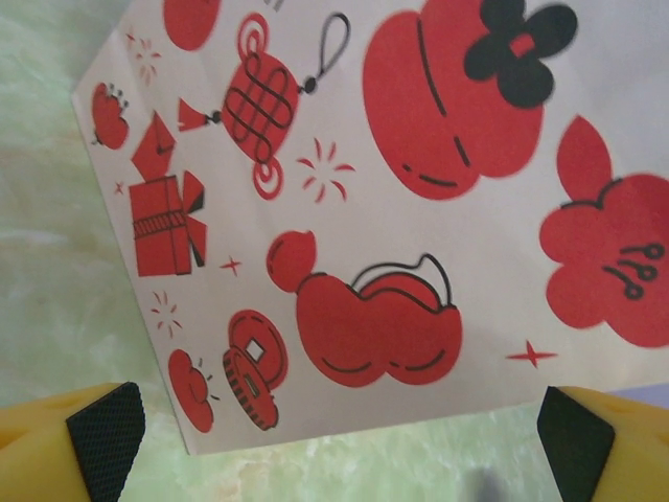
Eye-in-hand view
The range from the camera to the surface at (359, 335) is 140 millimeters.
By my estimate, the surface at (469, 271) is 117 millimeters from the camera.
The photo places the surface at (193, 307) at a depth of 189 millimeters.
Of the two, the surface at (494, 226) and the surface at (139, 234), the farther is the surface at (139, 234).
